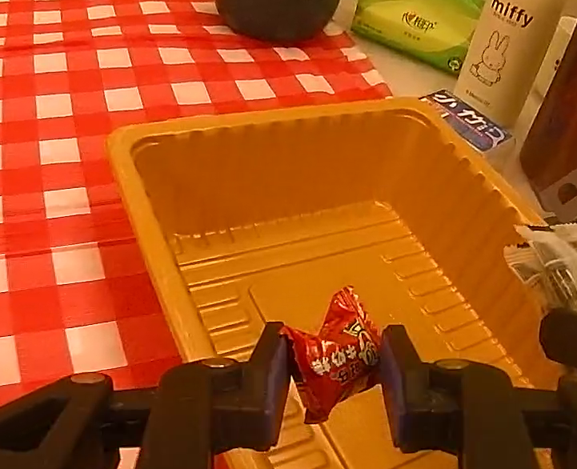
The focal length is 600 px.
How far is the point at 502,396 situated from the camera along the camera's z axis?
0.088 metres

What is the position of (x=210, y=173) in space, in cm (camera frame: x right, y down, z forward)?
(-4.5, -3.4, 33.6)

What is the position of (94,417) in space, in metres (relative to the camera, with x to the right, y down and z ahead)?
(-0.031, 0.029, 0.087)

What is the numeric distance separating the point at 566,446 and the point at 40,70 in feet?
1.533

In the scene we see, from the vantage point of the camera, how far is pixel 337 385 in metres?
0.136

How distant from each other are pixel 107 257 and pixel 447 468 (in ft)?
0.702

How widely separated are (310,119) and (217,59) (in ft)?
0.633

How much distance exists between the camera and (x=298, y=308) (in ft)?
1.081

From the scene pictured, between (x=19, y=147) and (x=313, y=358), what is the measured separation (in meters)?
0.322

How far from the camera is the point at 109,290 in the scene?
31.3 cm

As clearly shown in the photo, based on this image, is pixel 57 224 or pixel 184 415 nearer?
pixel 184 415

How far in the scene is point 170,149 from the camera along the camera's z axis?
317 mm

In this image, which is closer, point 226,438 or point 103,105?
point 226,438

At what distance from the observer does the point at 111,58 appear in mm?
472

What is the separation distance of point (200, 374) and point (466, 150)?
29.8cm

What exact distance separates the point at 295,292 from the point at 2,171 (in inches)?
8.13

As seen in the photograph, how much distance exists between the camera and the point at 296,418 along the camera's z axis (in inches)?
10.98

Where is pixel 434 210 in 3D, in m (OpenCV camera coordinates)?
(0.093, -0.015, 0.373)

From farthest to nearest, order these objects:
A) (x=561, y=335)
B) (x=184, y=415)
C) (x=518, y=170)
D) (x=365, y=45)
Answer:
1. (x=365, y=45)
2. (x=518, y=170)
3. (x=561, y=335)
4. (x=184, y=415)

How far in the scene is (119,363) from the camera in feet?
0.930

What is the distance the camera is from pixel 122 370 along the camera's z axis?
28.1 centimetres

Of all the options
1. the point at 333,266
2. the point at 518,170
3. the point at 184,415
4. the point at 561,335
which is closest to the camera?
the point at 184,415

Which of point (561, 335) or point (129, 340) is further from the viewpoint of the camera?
point (129, 340)
